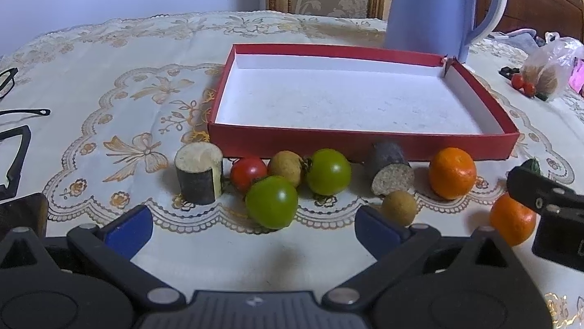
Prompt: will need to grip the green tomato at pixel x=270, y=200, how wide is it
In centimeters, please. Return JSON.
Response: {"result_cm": 3.4}

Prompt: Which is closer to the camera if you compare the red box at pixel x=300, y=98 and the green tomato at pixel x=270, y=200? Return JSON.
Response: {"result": "green tomato"}

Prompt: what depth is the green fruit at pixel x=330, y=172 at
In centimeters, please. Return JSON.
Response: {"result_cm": 21.2}

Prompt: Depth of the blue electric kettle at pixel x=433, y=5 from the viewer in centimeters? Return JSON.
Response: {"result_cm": 37.3}

